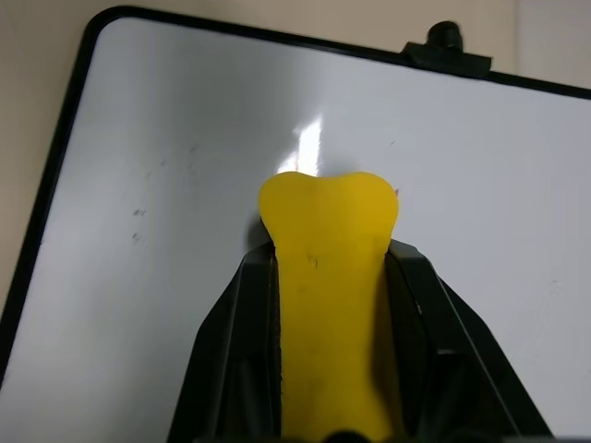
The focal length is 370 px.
Input: what depth is the eraser at [330, 268] at
Options: 3.4 inches | 0.9 inches | 2.2 inches | 1.4 inches
Output: 3.4 inches
Input: i need the depth for the spot at [241, 68]
Options: 4.7 inches | 9.3 inches
Output: 4.7 inches
Input: I'd like to know the distance between the eraser at [330, 268] and the spot at [146, 293].
Options: 1.3 inches | 2.1 inches
Output: 2.1 inches
